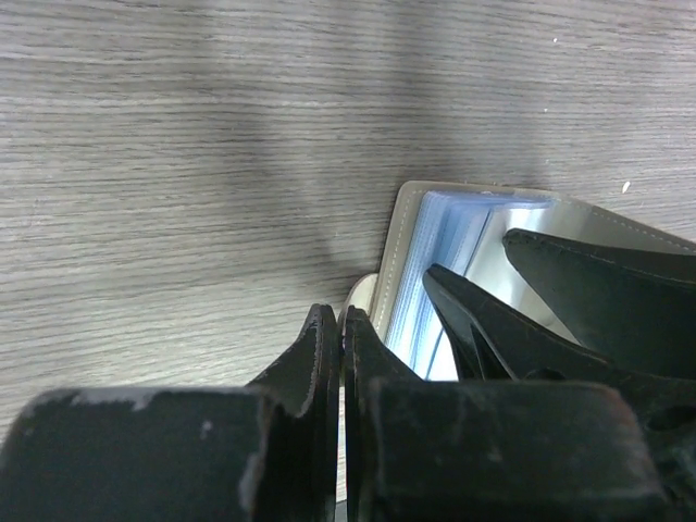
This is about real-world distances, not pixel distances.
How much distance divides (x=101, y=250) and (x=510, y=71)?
158 millimetres

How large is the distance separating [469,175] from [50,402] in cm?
16.7

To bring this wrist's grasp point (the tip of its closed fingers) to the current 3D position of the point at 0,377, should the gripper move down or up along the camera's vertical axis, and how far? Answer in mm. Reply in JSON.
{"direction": "down", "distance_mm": 20}

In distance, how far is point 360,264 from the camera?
0.579ft

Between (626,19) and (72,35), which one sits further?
(626,19)

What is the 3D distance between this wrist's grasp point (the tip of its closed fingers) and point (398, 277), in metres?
0.04

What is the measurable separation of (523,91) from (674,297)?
9.4 centimetres

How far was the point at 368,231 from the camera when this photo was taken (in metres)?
0.17

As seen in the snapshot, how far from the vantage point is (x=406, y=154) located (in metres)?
0.16

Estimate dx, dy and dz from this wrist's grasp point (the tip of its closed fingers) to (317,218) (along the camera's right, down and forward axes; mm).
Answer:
(-9, -35, 9)

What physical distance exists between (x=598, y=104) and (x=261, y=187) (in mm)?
151

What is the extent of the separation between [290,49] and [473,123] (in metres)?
0.08

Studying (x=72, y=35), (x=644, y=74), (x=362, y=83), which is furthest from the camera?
(x=644, y=74)

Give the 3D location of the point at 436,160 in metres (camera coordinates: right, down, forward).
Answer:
(0.034, -0.040, 0.167)

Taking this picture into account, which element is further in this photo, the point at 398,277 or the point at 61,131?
the point at 398,277

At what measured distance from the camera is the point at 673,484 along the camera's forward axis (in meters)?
0.06

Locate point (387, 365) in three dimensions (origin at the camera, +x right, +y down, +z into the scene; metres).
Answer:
(0.008, 0.022, 0.091)

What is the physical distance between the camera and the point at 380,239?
6.86 inches

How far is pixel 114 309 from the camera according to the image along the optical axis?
0.14 m

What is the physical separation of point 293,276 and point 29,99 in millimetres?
96

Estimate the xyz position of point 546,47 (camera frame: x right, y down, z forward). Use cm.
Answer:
(7.5, -8.3, 16.1)

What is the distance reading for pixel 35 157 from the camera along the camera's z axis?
0.12m

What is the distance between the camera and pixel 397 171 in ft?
0.53

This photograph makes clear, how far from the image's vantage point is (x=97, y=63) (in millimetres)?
112

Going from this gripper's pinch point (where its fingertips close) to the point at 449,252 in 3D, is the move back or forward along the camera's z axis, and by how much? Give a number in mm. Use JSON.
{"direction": "forward", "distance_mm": 25}

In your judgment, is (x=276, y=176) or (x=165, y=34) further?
(x=276, y=176)

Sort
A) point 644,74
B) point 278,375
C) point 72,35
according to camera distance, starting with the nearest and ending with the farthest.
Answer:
point 278,375 → point 72,35 → point 644,74
